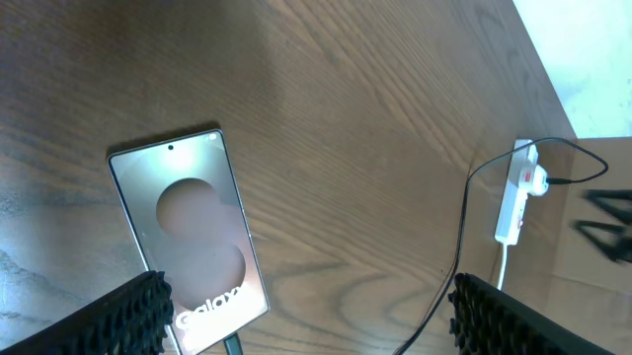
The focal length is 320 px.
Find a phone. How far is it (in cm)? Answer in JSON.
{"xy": [172, 174], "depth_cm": 22.2}
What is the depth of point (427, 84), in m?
0.422
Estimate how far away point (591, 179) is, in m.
0.905
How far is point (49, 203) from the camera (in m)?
0.185
